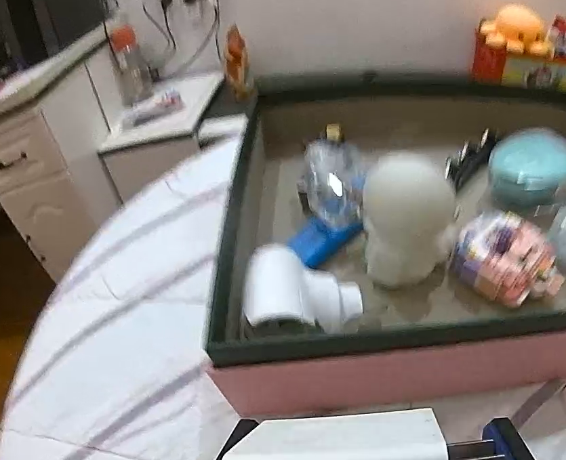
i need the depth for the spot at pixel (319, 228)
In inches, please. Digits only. 9.9
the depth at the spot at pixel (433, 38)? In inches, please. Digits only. 46.1
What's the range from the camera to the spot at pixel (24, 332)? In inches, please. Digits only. 48.9
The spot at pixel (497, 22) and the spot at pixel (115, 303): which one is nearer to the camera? spot at pixel (115, 303)
